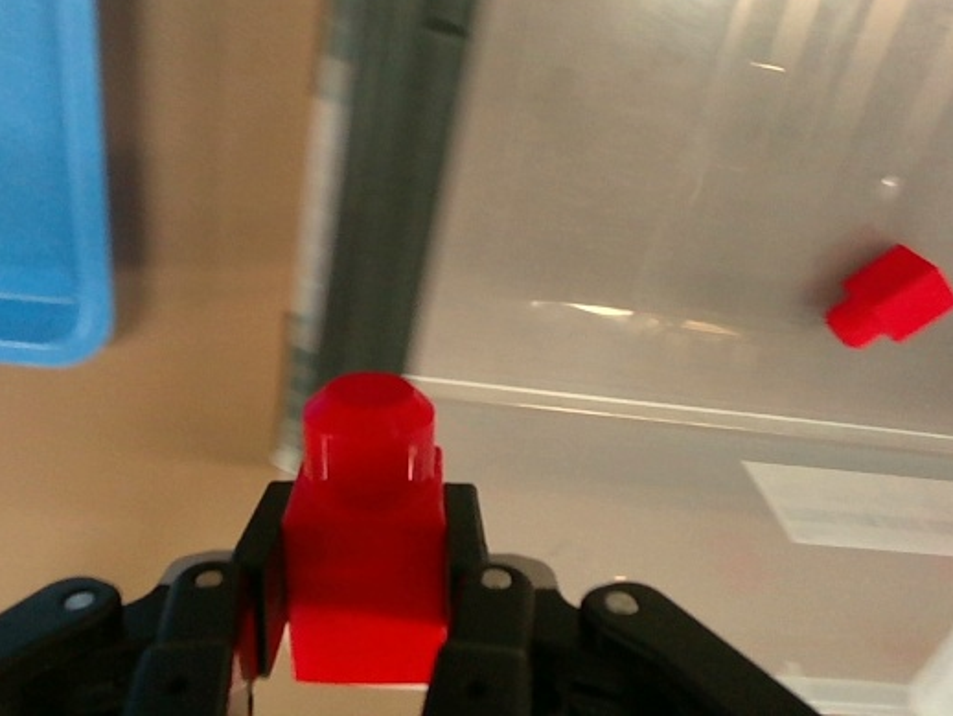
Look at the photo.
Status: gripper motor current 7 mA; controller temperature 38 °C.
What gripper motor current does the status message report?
7 mA
How wide does the red block located at (361, 545) measure?
2.9 cm
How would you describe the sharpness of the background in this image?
Slightly blurred
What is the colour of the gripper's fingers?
Black
how long is the thing, the red block located at (361, 545)
5.7 cm
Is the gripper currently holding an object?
Yes, the gripper is holding an object between its fingers.
